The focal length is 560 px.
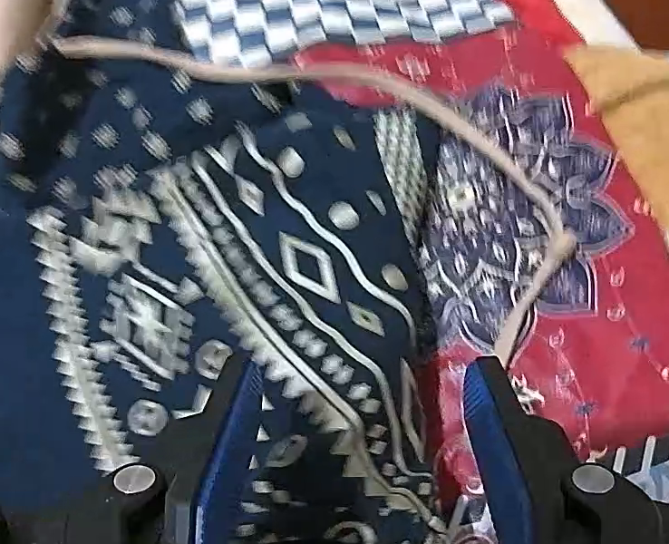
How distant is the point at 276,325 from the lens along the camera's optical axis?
0.543 ft

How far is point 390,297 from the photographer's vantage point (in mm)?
170

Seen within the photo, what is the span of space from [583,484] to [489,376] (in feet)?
0.111

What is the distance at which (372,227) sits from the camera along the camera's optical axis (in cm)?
18.1

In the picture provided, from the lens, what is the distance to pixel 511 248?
183 millimetres

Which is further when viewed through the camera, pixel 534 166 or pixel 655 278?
pixel 534 166

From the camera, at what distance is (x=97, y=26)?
25.4cm

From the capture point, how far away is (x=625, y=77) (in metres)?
0.206

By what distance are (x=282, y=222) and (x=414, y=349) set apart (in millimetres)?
59

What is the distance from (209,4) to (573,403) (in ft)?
0.855

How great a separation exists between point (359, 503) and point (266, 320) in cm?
6.0

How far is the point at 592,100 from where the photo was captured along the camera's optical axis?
0.201 meters

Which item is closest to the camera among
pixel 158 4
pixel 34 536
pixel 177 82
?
pixel 34 536

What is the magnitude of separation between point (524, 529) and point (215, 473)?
1.86 inches

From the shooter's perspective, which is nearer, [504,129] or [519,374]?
[519,374]

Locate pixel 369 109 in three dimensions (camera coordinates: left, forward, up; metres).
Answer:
(-0.013, 0.202, 0.060)

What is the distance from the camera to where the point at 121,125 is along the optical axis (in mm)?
233

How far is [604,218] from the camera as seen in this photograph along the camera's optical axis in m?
0.178

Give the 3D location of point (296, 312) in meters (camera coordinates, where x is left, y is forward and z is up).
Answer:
(0.011, 0.167, -0.012)

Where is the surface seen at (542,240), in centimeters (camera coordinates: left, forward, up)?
(-7.0, 18.1, 1.0)

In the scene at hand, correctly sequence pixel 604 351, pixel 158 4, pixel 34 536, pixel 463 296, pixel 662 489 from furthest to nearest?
pixel 158 4 > pixel 463 296 > pixel 604 351 > pixel 662 489 > pixel 34 536

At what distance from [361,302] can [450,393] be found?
0.041 meters

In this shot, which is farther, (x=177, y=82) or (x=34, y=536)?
(x=177, y=82)
